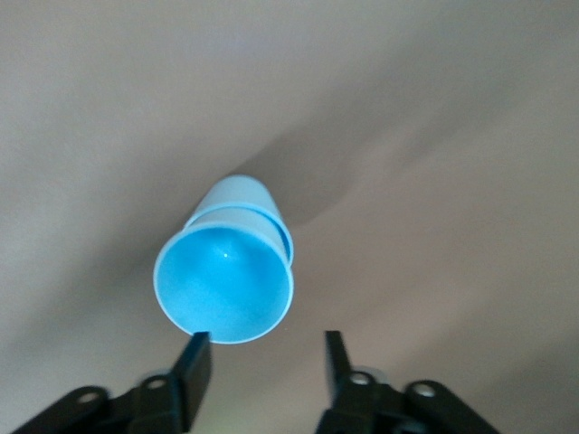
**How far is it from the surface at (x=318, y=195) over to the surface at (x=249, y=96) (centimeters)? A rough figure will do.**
~10 centimetres.

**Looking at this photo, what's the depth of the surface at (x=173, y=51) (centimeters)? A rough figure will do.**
~25 centimetres.

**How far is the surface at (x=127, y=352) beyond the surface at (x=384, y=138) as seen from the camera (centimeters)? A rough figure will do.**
~6 centimetres.

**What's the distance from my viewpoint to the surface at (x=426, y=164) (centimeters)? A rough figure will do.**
~30 centimetres.

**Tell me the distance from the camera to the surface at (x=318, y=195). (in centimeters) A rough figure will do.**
~31 centimetres.

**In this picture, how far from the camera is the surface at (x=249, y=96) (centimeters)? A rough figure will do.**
~27 centimetres.

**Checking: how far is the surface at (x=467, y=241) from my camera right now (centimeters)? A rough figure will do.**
~34 centimetres.

